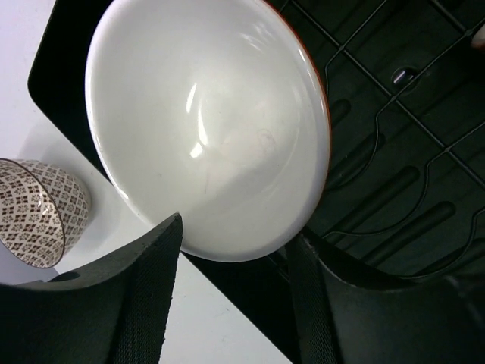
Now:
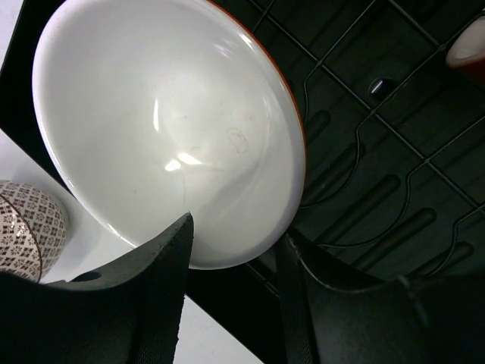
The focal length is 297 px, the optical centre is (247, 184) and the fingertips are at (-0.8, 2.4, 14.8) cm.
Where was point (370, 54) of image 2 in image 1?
[394, 41]
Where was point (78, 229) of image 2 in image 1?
[99, 210]
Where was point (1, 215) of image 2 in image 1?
[29, 194]
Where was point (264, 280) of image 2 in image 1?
[276, 266]
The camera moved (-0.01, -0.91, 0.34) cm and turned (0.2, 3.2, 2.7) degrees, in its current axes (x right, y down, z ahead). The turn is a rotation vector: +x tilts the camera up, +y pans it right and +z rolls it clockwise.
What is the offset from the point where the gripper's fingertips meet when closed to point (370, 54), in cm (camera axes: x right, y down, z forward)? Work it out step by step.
Same point in image 1: (394, 41)
Lens distortion: small
With the camera's turn undone = (394, 41) rotated by (-0.2, -3.2, -2.7) degrees = (367, 40)
Shift in y = 40 - 54 = -14 px
Pixels from centre = 40 - 184 = -144 px
Depth = (focal length * move down - pixels from centre * move ahead) / shift = (297 * (-0.91) - (-144) * 0.34) / (-14) = (-270.27 - (-48.96)) / (-14) = -221.31 / (-14) = 15.8 cm
Right of the camera = (x - centre x) * depth / focal length = (370 - 247) * 15.8 / 297 = 6.5 cm
Down from the camera = (y - centre y) * depth / focal length = (54 - 184) * 15.8 / 297 = -6.9 cm
Offset = (right, down, depth) - fingertips = (6.5, -6.9, 15.8) - (-0.8, 2.4, 14.8) = (7.3, -9.3, 1.0) cm
Is that point where the fingertips would close? no
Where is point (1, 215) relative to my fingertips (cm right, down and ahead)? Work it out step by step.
Same point in image 1: (29, 194)
Lens distortion: small
With the camera's turn undone = (29, 194) rotated by (-0.2, -3.2, -2.7) degrees = (3, 207)
Shift in y = 207 - 215 = -8 px, too small to triangulate
Depth by eye ≈ 25.1 cm
Right of the camera ≈ -21.2 cm
Down from the camera ≈ 2.7 cm
Offset = (right, down, depth) - fingertips = (-21.2, 2.7, 25.1) - (-0.8, 2.4, 14.8) = (-20.4, 0.3, 10.3) cm
Is that point where the fingertips would close? no
